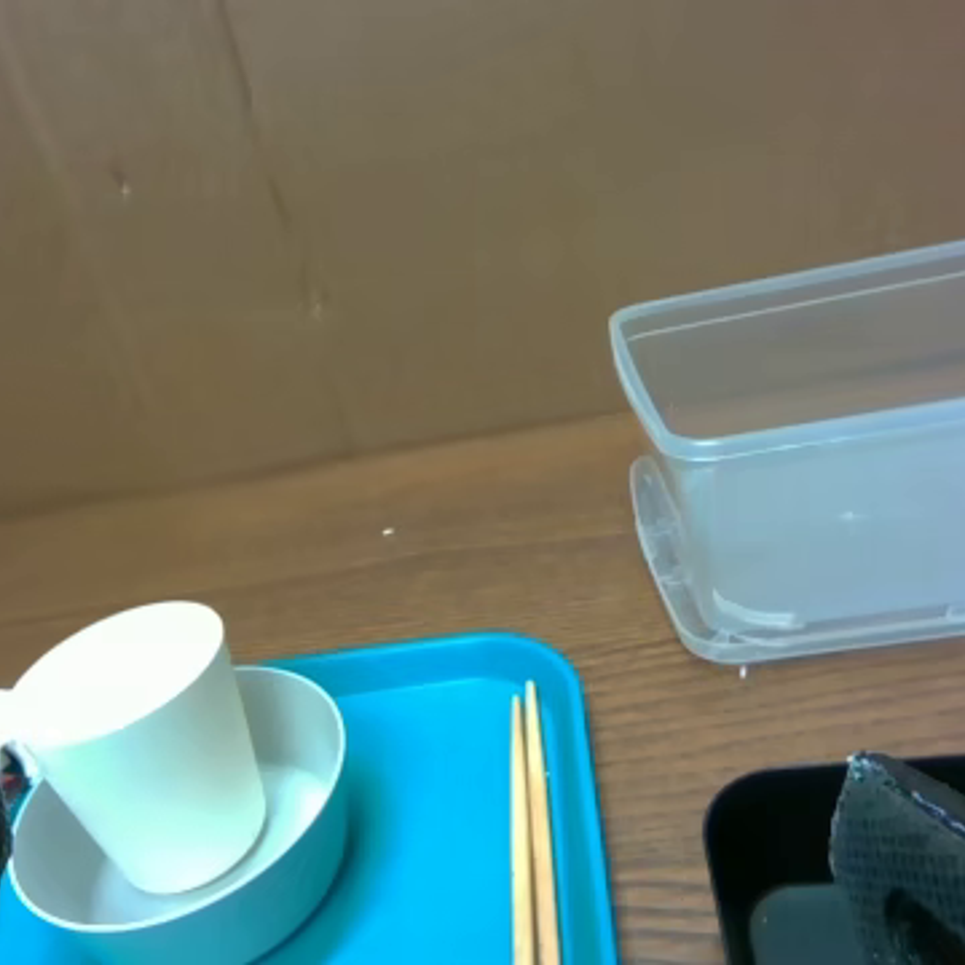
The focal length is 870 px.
(1) From the camera's view, if a tape measure were pulled out from the round white cup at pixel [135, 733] to reach the gripper, which way would it extend, right or left?
A. left
B. right
Solution: B
(2) The small white bowl at pixel [218, 923] gets reached by a sideways scan starting at the image centre if the scan goes which way, left or right?
A. right
B. left
Solution: B
